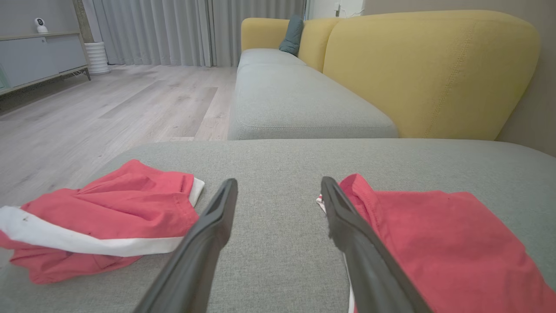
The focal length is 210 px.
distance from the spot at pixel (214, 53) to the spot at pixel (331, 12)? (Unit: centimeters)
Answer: 196 centimetres
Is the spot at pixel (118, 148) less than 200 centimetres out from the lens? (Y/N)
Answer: Y
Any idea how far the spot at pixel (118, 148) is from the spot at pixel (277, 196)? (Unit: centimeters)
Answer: 118 centimetres
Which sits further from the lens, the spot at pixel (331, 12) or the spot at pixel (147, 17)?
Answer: the spot at pixel (147, 17)
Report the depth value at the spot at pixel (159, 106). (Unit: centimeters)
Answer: 169 centimetres
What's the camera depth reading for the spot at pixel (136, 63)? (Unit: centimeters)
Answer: 326 centimetres
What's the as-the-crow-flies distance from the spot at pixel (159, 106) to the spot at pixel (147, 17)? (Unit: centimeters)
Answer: 229 centimetres
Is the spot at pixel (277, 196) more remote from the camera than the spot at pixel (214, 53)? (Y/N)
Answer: N
